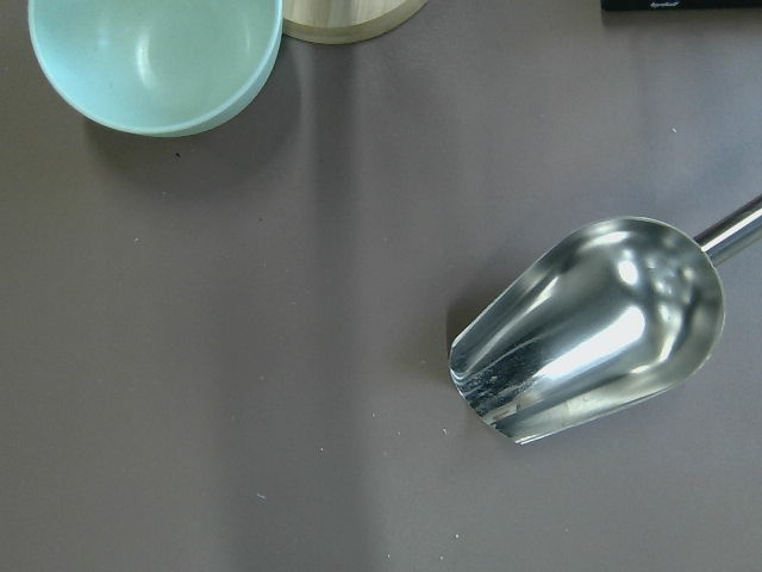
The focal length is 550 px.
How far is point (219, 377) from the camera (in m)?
0.34
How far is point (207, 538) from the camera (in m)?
0.33
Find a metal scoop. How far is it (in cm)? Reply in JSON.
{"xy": [594, 328], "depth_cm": 30.2}
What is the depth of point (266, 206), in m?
0.33
